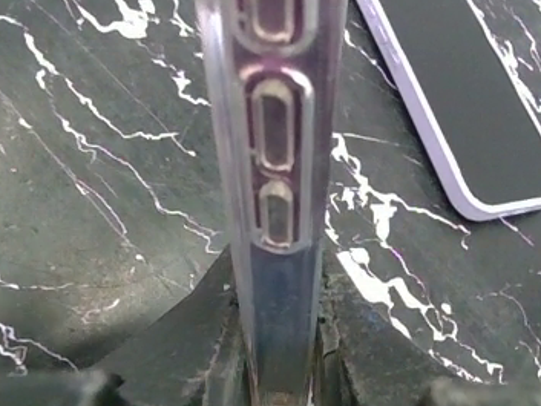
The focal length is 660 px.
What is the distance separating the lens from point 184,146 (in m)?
0.248

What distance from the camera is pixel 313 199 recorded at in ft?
0.227

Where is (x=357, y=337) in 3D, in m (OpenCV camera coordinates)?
(0.012, 0.018, 0.091)

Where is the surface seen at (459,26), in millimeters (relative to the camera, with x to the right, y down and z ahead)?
(101, -94, 346)

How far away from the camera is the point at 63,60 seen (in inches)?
9.50

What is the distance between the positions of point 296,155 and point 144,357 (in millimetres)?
38

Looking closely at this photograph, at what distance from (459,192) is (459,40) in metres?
0.095

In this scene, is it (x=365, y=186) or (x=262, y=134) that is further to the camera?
(x=365, y=186)

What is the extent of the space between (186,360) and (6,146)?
15.8cm

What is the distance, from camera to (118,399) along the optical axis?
0.135ft

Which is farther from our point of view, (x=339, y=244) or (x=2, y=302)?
(x=339, y=244)

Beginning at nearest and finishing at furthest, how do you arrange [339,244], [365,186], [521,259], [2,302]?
1. [2,302]
2. [339,244]
3. [365,186]
4. [521,259]

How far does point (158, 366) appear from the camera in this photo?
0.267 feet

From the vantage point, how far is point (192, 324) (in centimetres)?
9.8

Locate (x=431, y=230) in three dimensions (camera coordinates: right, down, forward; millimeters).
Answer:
(70, 12, 286)

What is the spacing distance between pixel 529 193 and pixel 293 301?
0.252 m

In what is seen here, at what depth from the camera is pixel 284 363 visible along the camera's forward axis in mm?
105

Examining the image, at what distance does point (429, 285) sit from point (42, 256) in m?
0.152

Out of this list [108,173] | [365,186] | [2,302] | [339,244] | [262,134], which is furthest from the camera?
[365,186]

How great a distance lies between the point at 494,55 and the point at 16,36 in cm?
23.9

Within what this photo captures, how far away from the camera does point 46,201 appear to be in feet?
0.704

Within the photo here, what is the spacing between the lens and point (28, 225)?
8.22 inches

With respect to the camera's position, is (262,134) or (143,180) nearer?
(262,134)
